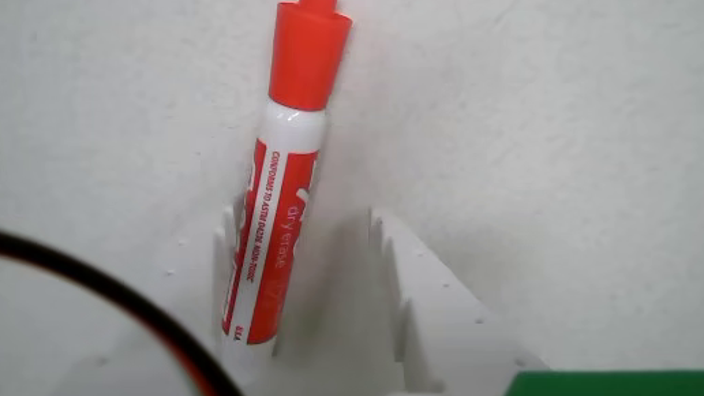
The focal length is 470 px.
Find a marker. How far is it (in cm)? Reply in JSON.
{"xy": [310, 26], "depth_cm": 10.5}
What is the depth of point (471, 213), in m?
0.13
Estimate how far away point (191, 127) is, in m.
0.12
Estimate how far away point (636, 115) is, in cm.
12.4
